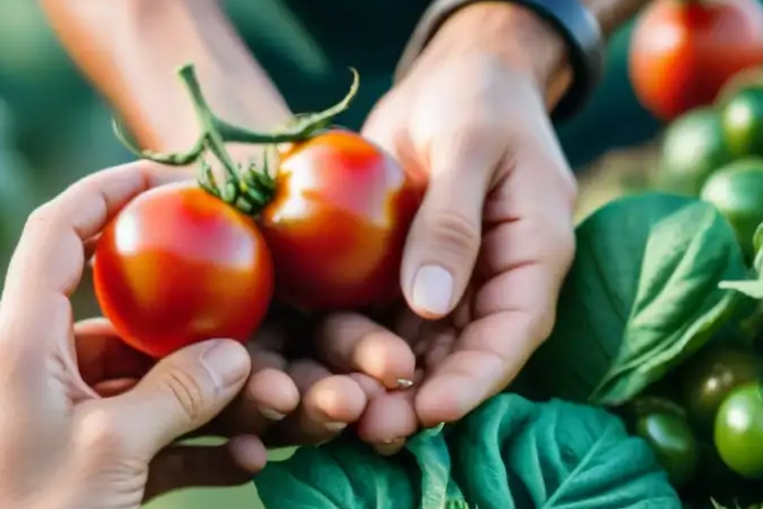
To grasp the cluster of tomatoes @ <256, 243>, the gripper must open about 115 mm.
Measured across, the tomato on vine @ <183, 269> comes to 60 mm.
To grasp the ripe red tomato @ <340, 223>, the gripper must open about 61 mm.
From the viewpoint of this photo, the black wristband @ <535, 1> is 745 mm away.
